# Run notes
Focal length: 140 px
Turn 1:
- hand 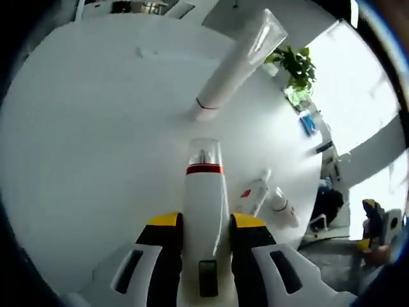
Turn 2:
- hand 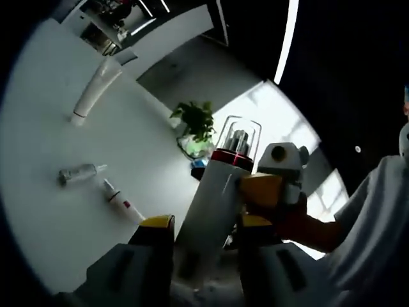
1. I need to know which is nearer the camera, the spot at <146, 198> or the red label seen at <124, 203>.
red label seen at <124, 203>
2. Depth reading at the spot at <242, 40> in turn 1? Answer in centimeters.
9.7
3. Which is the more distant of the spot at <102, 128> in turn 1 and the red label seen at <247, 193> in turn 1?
red label seen at <247, 193> in turn 1
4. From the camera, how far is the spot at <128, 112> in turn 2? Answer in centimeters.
53.3
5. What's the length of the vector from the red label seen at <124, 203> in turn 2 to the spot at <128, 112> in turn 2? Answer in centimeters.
47.0
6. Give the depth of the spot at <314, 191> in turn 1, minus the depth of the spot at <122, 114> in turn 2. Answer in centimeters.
-7.5
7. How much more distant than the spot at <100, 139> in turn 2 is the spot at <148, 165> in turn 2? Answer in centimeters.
15.7
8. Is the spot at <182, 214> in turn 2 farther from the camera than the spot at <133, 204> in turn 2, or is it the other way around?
spot at <182, 214> in turn 2
